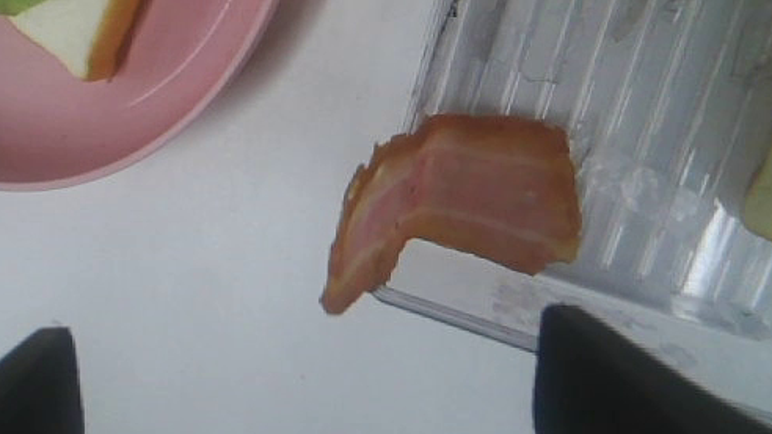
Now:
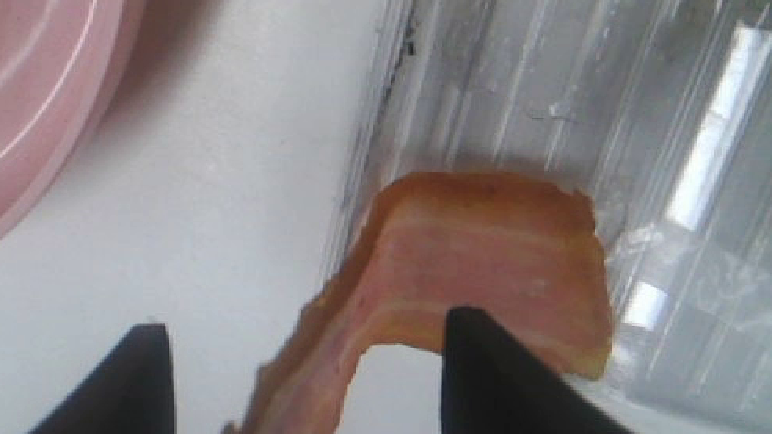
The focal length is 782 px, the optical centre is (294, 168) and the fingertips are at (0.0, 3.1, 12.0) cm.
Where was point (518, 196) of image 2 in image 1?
[518, 132]
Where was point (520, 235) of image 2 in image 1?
[518, 160]
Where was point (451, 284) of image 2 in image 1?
[469, 196]
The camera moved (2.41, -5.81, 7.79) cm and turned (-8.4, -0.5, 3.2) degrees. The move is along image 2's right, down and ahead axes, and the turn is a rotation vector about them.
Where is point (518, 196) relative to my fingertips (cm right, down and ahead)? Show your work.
Match in image 1: (518, 132)
Lens distortion: small
Corrected for the turn = (518, 132) rotated by (8.4, 0.5, -3.2) degrees = (524, 2)
Shift in y = 2 - 196 = -194 px
Pixels from centre = 2 - 168 = -166 px
Depth = (focal length * move down - pixels from centre * move ahead) / shift = (782 * (-5.81) - (-166) * 7.79) / (-194) = (-4543.42 - (-1293.14)) / (-194) = -3250.28 / (-194) = 16.8 cm
Right of the camera = (x - centre x) * depth / focal length = (518 - 294) * 16.8 / 782 = 4.8 cm
Down from the camera = (y - centre y) * depth / focal length = (196 - 168) * 16.8 / 782 = 0.6 cm
Offset = (right, down, depth) - fingertips = (4.8, 0.6, 16.8) - (0.0, 3.1, 12.0) = (4.8, -2.5, 4.8) cm
Between the fingers? no
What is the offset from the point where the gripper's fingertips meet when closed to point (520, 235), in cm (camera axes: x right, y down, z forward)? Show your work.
Match in image 1: (518, 160)
Lens distortion: small
Corrected for the turn = (518, 160) rotated by (8.4, 0.5, -3.2) degrees = (524, 31)
Shift in y = 31 - 235 = -204 px
Pixels from centre = 31 - 168 = -137 px
Depth = (focal length * move down - pixels from centre * move ahead) / shift = (782 * (-5.81) - (-137) * 7.79) / (-204) = (-4543.42 - (-1067.23)) / (-204) = -3476.19 / (-204) = 17.0 cm
Right of the camera = (x - centre x) * depth / focal length = (520 - 294) * 17.0 / 782 = 4.9 cm
Down from the camera = (y - centre y) * depth / focal length = (235 - 168) * 17.0 / 782 = 1.5 cm
Offset = (right, down, depth) - fingertips = (4.9, 1.5, 17.0) - (0.0, 3.1, 12.0) = (4.9, -1.6, 5.0) cm
Between the fingers? no
